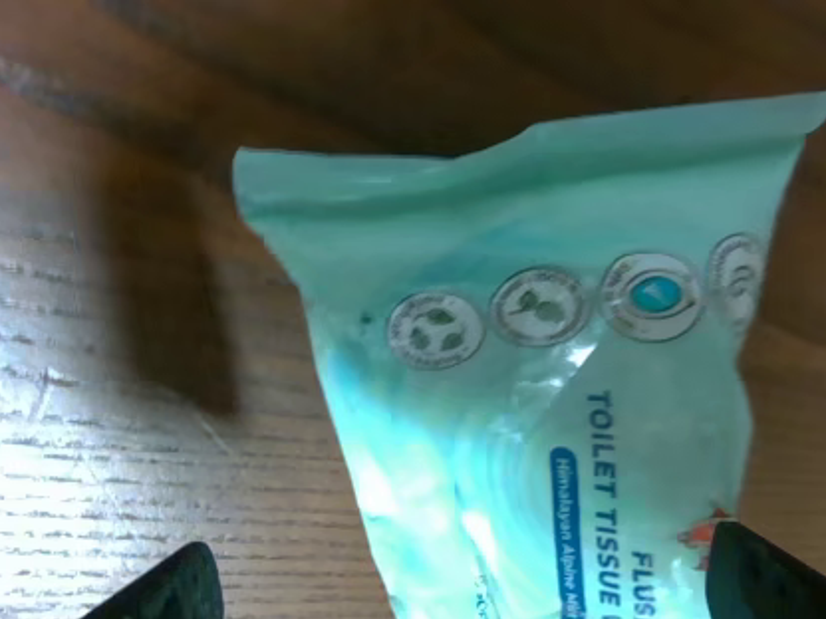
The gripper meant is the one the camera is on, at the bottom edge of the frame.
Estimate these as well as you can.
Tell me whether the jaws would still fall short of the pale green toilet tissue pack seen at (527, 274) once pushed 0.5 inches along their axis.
yes

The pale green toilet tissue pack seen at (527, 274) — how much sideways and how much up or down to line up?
right 0.5 inches; up 1.5 inches

